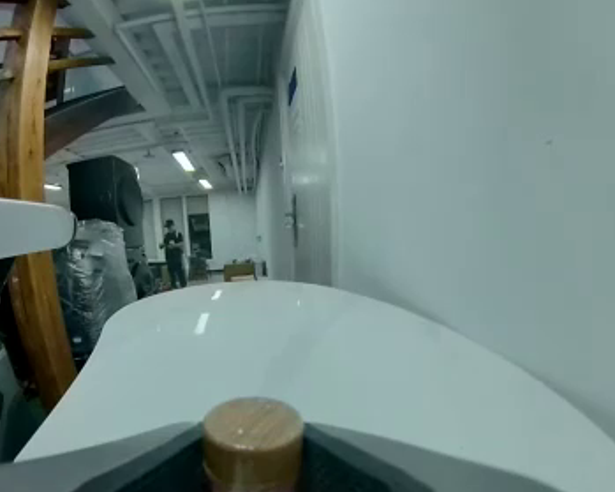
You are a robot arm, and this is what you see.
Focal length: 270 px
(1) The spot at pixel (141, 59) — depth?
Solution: 155.7 centimeters from the camera.
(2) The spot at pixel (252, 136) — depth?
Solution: 304.6 centimeters from the camera.
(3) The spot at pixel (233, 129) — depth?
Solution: 283.3 centimeters from the camera.
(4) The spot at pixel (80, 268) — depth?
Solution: 99.6 centimeters from the camera.
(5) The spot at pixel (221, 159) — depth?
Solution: 330.1 centimeters from the camera.
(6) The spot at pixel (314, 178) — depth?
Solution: 117.6 centimeters from the camera.
